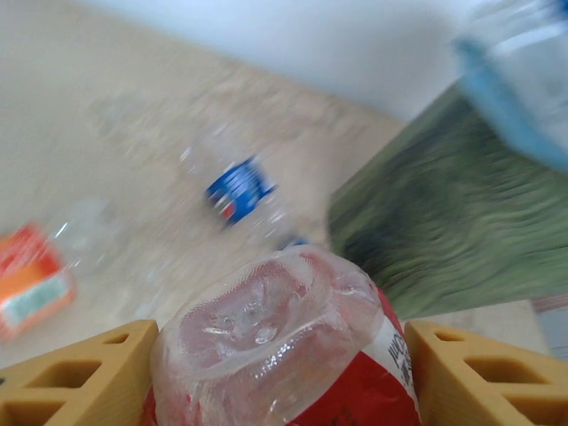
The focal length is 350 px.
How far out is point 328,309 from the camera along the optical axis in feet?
0.23

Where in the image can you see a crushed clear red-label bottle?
(284, 354)

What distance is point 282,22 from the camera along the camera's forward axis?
0.45 metres

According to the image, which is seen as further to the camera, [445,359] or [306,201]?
[306,201]

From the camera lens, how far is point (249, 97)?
0.44 meters

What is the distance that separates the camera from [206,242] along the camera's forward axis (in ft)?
1.05

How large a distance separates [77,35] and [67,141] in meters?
0.13

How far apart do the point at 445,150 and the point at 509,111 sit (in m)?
0.06

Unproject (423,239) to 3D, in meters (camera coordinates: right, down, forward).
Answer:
(0.122, 0.024, 0.294)

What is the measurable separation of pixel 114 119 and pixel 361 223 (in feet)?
0.86

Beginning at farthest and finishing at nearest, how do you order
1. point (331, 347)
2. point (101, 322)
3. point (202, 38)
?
point (202, 38)
point (101, 322)
point (331, 347)

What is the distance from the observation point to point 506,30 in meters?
0.21

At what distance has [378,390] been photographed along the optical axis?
0.06m

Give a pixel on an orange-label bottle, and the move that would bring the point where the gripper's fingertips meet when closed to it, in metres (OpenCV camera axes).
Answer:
(31, 280), offset (-0.140, 0.004, 0.098)

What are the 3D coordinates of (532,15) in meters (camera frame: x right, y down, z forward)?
(0.154, -0.119, 0.209)

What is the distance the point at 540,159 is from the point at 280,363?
0.22m

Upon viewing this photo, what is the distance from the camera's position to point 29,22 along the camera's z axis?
0.33 metres

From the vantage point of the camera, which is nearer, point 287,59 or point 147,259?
point 147,259

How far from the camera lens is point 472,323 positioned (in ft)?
1.51
